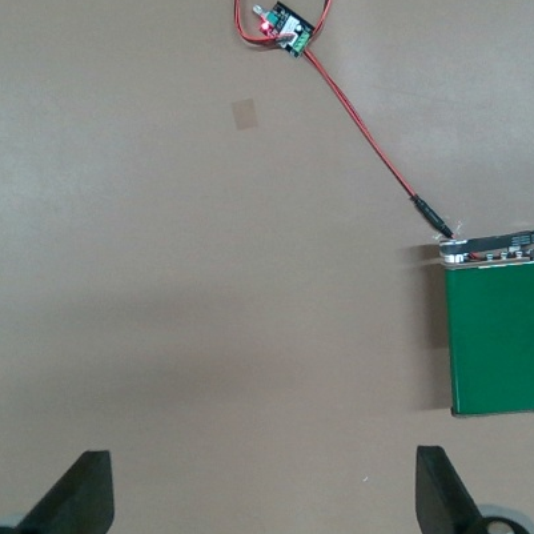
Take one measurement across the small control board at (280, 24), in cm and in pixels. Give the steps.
Physical size ≈ 6.5 cm
Edges: (256, 7), (307, 43)
Apparent size = √((307 - 256)² + (43 - 7)²) = 62 px
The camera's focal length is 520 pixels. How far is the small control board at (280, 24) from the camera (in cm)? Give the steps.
Depth = focal length × physical size / apparent size = 520 × 6.5 / 62 = 54.5 cm
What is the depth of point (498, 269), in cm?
49.6
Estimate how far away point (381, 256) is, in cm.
56.7
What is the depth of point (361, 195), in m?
0.559
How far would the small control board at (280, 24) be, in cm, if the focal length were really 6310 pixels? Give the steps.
Depth = focal length × physical size / apparent size = 6310 × 6.5 / 62 = 661.5 cm
